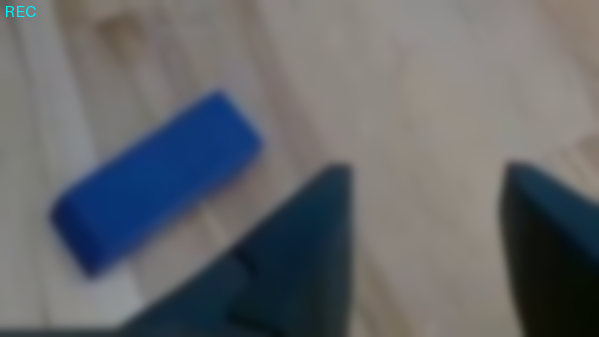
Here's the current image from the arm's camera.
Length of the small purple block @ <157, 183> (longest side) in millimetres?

50 mm

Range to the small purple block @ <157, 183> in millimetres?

158 mm

